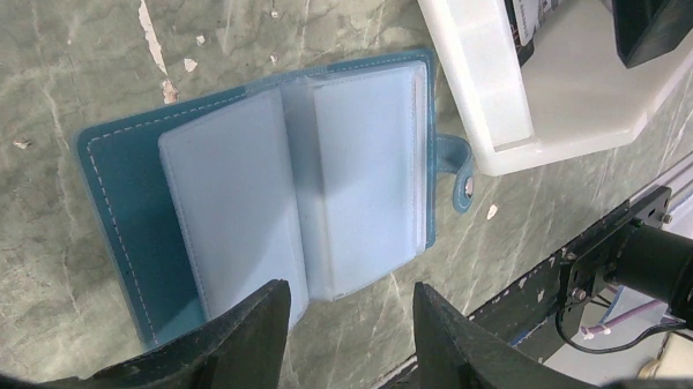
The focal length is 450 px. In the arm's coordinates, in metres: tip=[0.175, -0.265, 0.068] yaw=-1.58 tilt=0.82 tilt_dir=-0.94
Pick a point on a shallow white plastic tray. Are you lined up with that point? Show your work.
Shallow white plastic tray: pixel (573, 104)
Where the gripper would land if it went straight down: (293, 246)
Offset right in the picture ≈ 0.125 m
Offset up in the picture ≈ 0.049 m
Picture right, in the arm's axes = (cos(yaw), sin(yaw)) = (cos(-1.58), sin(-1.58)) = (-0.009, -1.000)
Picture up, in the arm's axes = (-sin(yaw), cos(yaw)) = (1.000, -0.009)
Move = offset right · picture right + offset up · picture up = 0.125 · (-0.009, -1.000) + 0.049 · (1.000, -0.009) = (0.048, -0.125) m
Target = tip + move = (0.175, -0.265) + (0.048, -0.125) = (0.223, -0.390) m
Length of the move = √(0.048² + (-0.125)²) = 0.134 m
Lined up (within 0.02 m)? 0.134 ≥ 0.02, so no
